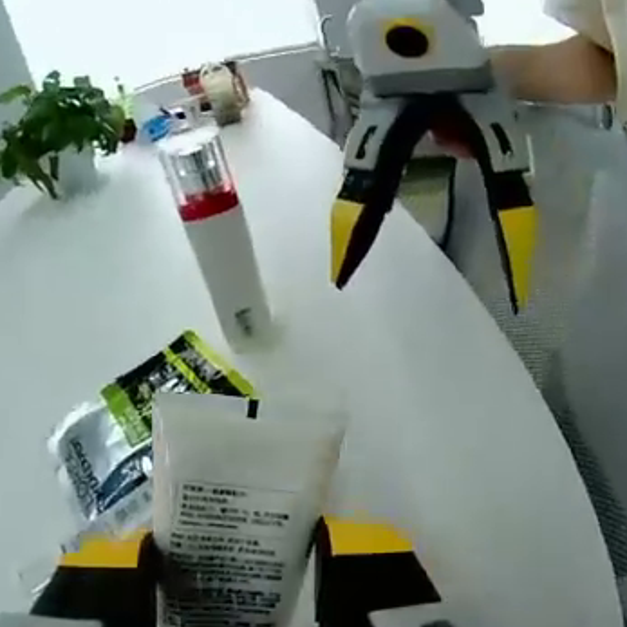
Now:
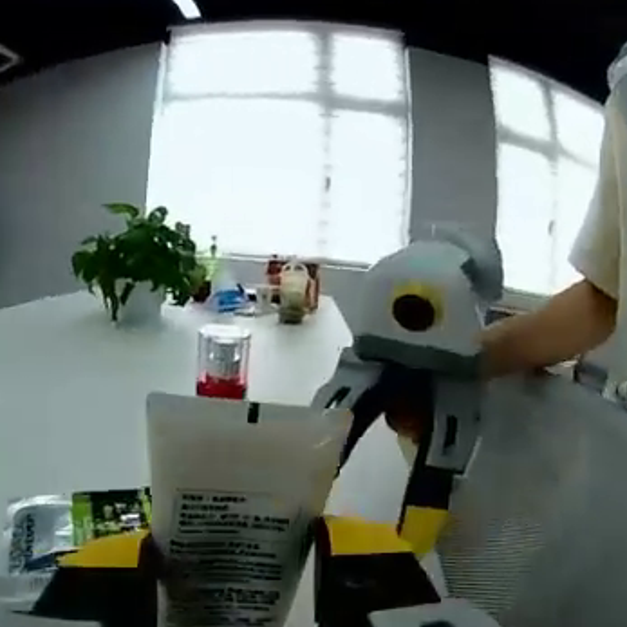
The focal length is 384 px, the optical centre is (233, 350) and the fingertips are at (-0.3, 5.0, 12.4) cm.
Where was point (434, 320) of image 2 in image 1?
[429, 43]
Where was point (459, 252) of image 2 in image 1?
out of view
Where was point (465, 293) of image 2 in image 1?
[447, 13]
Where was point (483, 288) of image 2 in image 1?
[461, 5]
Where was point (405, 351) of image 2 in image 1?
[416, 79]
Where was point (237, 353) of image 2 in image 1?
[210, 157]
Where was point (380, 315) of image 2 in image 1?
[377, 53]
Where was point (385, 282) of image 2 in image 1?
[371, 21]
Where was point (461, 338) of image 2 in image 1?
[463, 53]
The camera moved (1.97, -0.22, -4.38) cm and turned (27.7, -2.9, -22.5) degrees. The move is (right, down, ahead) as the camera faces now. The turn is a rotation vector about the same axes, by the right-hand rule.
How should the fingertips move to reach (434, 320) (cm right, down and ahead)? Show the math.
In image 1: (429, 43)
Lens distortion: too large to triangulate
Depth ≈ 17.6 cm
Right of the camera ≈ 10.2 cm
Down from the camera ≈ -1.5 cm
From the fingertips = (right, down, depth) - fingertips = (10.2, -1.5, 17.6) - (-0.3, 5.0, 12.4) = (10.5, -6.5, 5.2) cm
Between the fingers? no
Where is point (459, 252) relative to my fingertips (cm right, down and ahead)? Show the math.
In image 1: out of view, so can't triangulate
Depth ≈ 17.9 cm
Right of the camera ≈ 12.4 cm
Down from the camera ≈ -5.4 cm
From the fingertips = (right, down, depth) - fingertips = (12.4, -5.4, 17.9) - (-0.3, 5.0, 12.4) = (12.7, -10.4, 5.5) cm
Between the fingers? no
